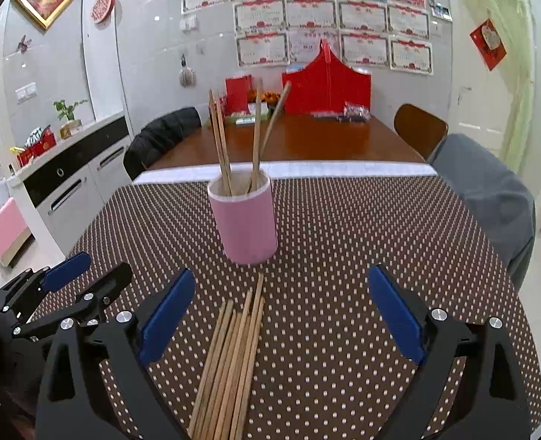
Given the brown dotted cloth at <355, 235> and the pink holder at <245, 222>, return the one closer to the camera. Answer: the pink holder
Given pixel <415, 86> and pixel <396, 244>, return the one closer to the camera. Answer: pixel <396, 244>
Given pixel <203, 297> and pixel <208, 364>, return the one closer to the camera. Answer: pixel <208, 364>
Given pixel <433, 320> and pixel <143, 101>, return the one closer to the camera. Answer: pixel <433, 320>
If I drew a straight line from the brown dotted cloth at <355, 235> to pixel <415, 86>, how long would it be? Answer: 119.7 centimeters
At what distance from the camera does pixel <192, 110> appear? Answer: 100.2 centimeters
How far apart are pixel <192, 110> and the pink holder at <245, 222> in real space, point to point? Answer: 97.3 centimeters
